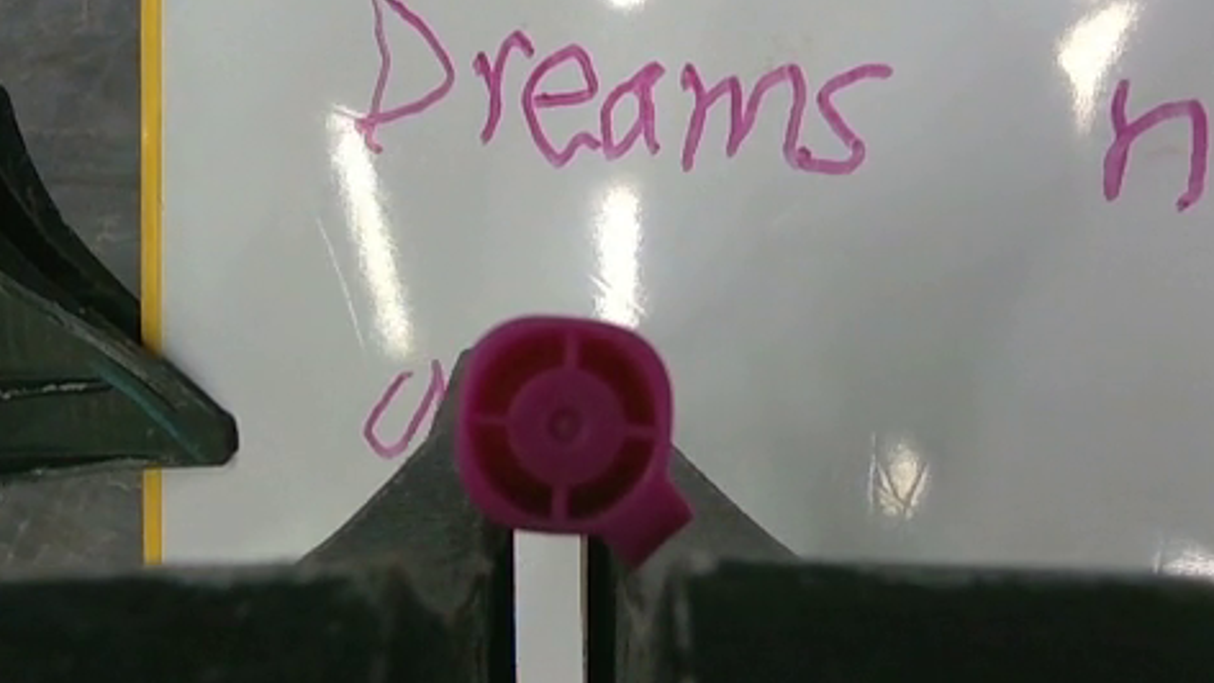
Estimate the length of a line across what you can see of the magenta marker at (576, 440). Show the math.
Physical span ≈ 1.5 cm
Edge pixels: (455, 440), (671, 440)
Apparent span = 671 - 455 = 216 px
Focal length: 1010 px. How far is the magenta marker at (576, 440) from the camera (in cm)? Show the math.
Distance from the camera = focal length · physical span / apparent span = 1010 · 1.5 / 216 = 7.0 cm
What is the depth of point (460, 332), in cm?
23.8
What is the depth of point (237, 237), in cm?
25.9
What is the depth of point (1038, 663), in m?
0.035
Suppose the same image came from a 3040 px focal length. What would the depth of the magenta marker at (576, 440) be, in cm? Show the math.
Distance from the camera = focal length · physical span / apparent span = 3040 · 1.5 / 216 = 21.1 cm
